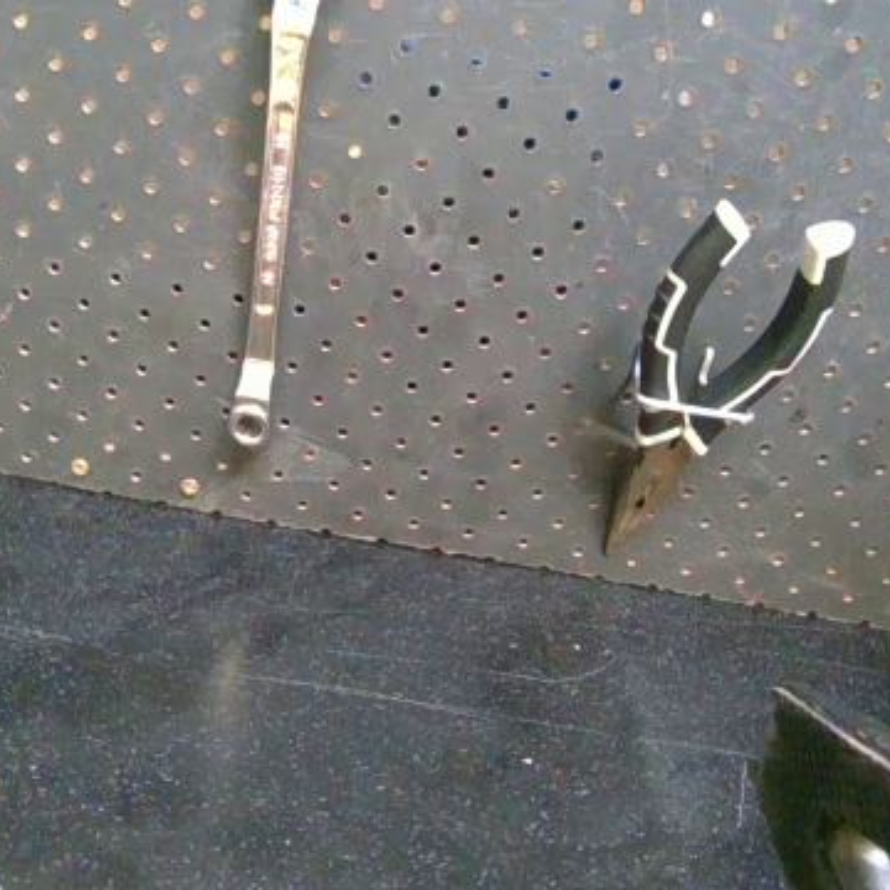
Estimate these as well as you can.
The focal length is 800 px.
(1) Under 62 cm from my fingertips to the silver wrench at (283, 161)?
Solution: yes
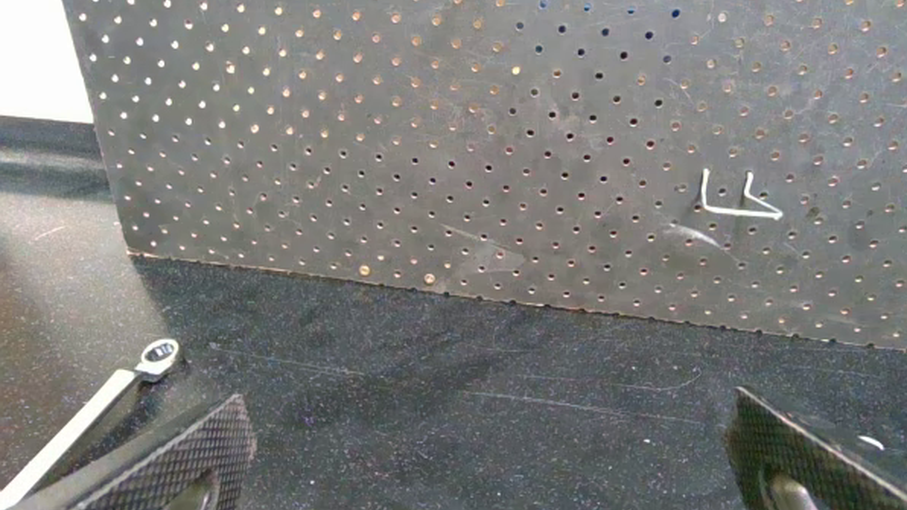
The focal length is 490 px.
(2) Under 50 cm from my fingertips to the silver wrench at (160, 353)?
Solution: yes
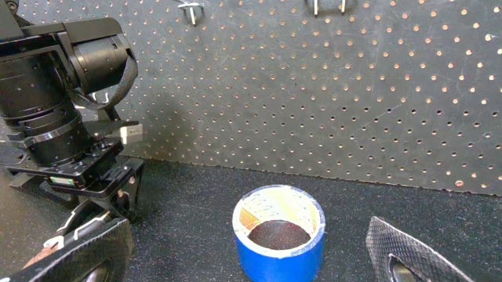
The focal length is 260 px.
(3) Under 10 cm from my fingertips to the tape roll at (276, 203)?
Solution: no
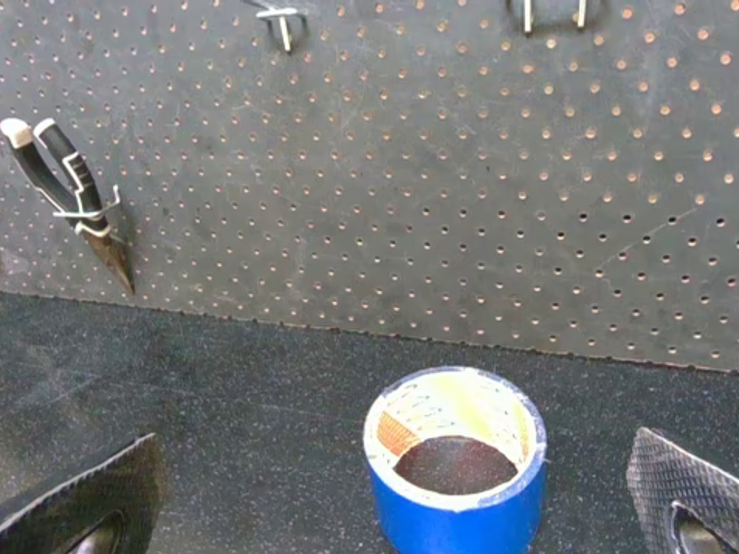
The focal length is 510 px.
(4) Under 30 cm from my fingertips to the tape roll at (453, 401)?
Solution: yes
